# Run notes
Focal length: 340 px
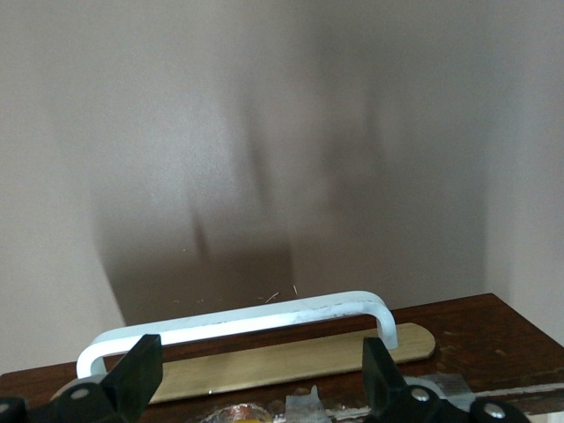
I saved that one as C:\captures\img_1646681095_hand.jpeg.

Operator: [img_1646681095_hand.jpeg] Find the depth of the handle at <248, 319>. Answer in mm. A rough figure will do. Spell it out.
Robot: One hundred sixty-nine millimetres
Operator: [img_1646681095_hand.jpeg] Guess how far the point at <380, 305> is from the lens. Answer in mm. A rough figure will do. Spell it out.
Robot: One hundred sixty-nine millimetres
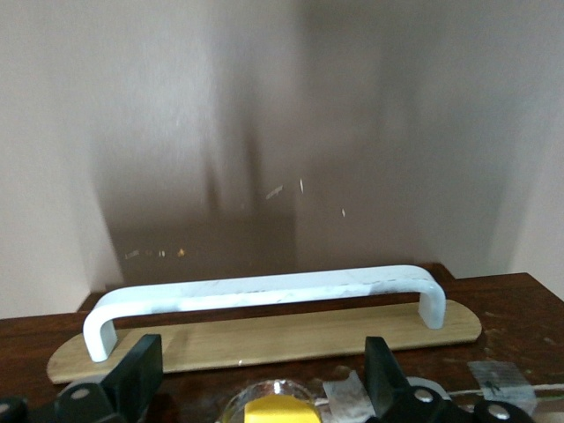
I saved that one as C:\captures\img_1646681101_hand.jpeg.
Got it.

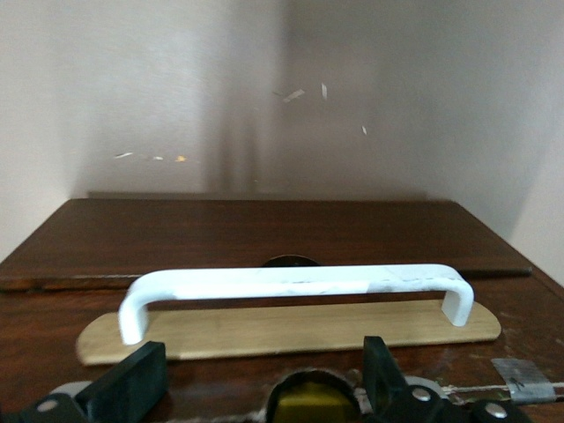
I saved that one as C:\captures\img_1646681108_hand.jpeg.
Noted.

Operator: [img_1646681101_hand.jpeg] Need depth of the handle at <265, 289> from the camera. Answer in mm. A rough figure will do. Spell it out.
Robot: One hundred sixty-nine millimetres
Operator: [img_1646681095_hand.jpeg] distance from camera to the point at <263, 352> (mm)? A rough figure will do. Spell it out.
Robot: One hundred eighty-five millimetres
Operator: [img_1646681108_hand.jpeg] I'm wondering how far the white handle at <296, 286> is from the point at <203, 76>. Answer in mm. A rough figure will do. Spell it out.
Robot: One hundred seventy-nine millimetres
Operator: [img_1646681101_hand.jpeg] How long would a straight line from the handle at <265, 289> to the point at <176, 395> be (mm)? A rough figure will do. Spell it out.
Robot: Sixty-five millimetres
